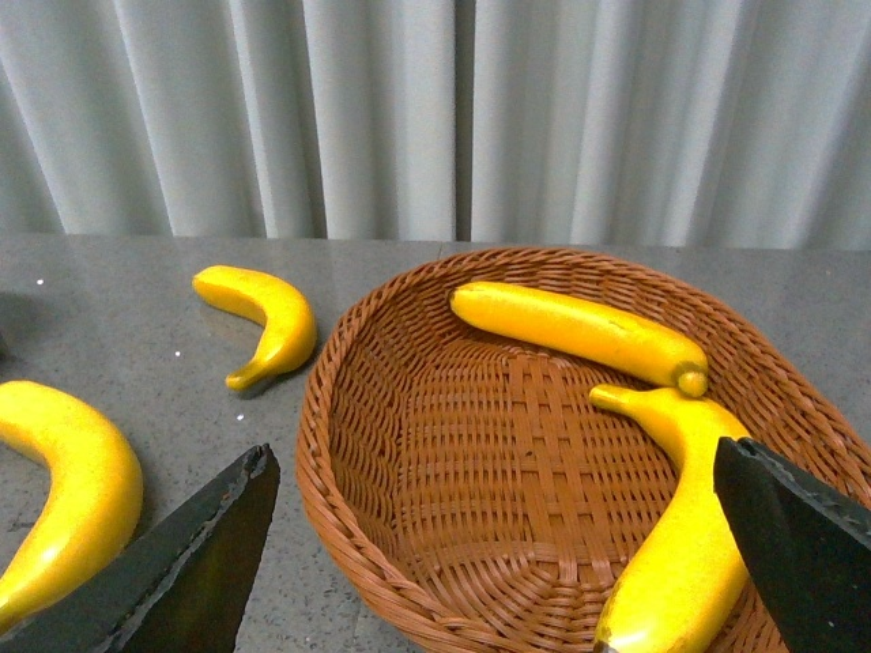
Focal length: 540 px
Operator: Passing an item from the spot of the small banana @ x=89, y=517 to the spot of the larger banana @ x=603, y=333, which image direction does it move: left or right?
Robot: right
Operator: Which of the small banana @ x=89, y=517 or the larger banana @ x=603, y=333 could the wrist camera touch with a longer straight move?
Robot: the larger banana
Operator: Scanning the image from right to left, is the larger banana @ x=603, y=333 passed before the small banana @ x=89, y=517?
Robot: yes
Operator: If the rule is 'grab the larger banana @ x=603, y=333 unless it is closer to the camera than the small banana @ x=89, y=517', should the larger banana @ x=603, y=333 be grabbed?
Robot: yes
